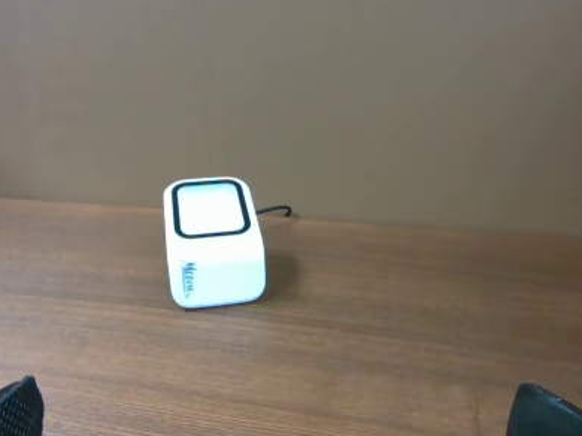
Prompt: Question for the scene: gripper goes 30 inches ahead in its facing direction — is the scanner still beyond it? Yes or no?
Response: no

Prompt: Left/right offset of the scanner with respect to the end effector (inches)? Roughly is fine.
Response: 2 inches to the left

